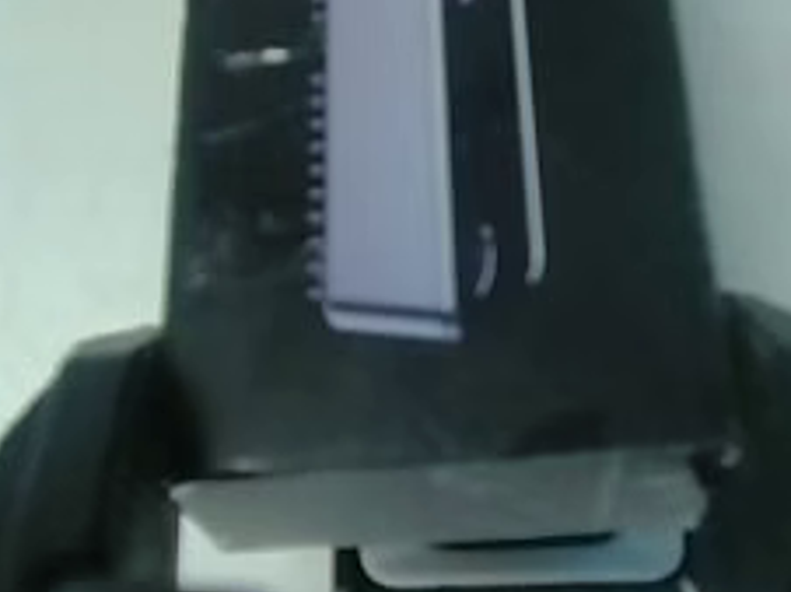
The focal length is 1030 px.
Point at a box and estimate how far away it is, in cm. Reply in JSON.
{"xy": [446, 334], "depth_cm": 10.2}
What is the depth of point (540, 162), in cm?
10.7
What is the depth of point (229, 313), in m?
0.10
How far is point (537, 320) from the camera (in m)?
0.10
